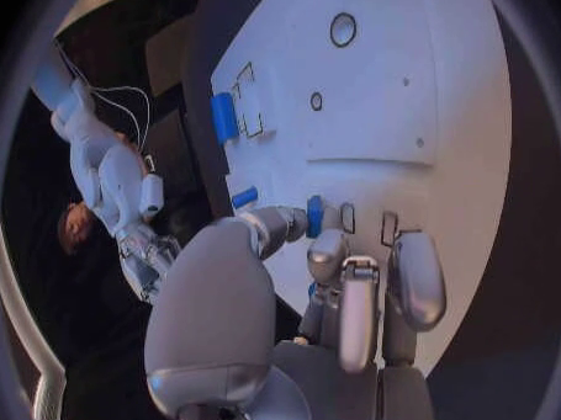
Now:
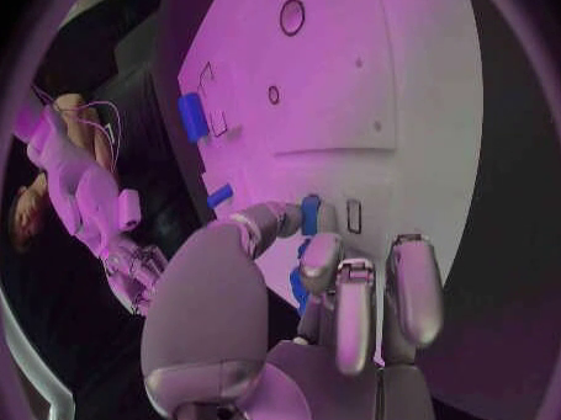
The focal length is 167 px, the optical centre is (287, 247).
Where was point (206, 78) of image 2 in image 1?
[244, 78]
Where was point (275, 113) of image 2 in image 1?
[316, 120]
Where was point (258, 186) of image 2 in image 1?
[287, 192]
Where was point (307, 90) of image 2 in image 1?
[352, 100]
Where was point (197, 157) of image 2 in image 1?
[223, 157]
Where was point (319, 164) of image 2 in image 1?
[357, 174]
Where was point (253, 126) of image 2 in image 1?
[289, 130]
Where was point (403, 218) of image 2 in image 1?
[436, 234]
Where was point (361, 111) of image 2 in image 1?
[405, 126]
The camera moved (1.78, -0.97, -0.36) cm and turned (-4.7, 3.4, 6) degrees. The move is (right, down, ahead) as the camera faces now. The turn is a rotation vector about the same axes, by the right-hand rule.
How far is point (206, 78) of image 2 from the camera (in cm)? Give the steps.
Same point in image 1: (244, 78)
Lens distortion: too large to triangulate
Estimated depth ≈ 14.4 cm
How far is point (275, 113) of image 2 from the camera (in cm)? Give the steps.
Same point in image 1: (316, 120)
Lens distortion: too large to triangulate
Estimated depth ≈ 12.4 cm
